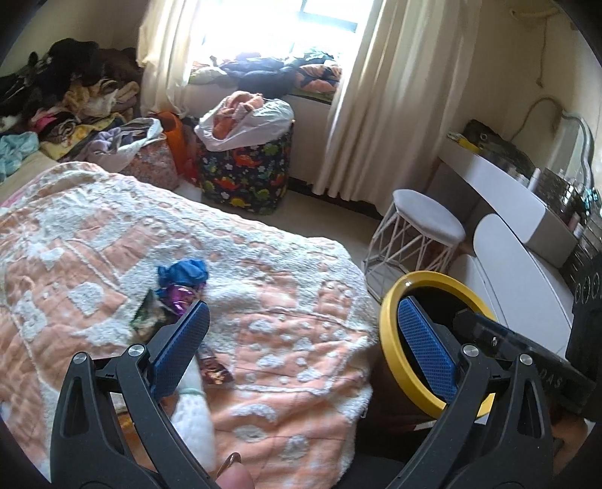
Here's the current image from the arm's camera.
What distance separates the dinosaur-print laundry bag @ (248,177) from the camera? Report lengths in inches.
roughly 43 inches
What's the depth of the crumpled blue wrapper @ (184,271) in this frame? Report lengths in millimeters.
roughly 221 millimeters
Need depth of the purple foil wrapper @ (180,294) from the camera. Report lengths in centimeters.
roughly 20 centimeters
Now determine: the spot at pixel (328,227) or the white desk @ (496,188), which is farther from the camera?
the spot at pixel (328,227)
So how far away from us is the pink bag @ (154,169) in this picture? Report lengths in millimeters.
roughly 1063 millimeters
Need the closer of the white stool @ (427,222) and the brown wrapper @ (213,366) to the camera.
the brown wrapper
